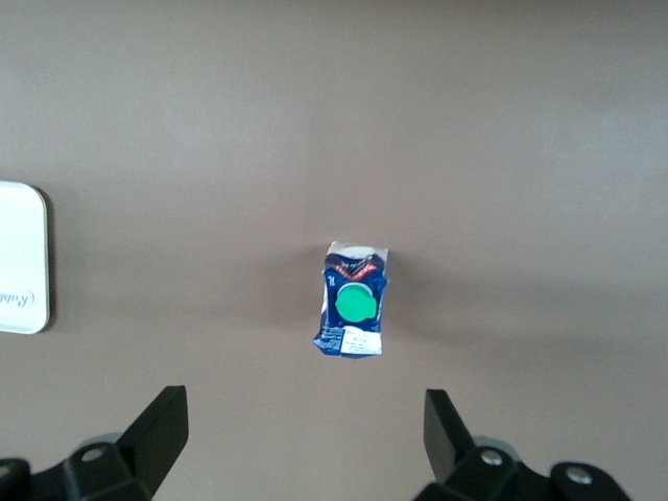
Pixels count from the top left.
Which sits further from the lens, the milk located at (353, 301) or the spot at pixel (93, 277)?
spot at pixel (93, 277)
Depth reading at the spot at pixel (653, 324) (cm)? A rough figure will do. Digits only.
51
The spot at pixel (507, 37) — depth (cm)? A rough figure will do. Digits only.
48
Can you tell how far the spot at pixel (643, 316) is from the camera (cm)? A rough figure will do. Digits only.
51
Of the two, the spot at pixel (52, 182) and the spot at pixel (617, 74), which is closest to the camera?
spot at pixel (617, 74)
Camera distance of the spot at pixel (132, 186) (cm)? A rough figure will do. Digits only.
56
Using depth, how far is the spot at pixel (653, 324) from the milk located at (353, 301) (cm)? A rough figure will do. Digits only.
43
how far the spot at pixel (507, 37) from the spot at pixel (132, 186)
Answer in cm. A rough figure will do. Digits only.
52
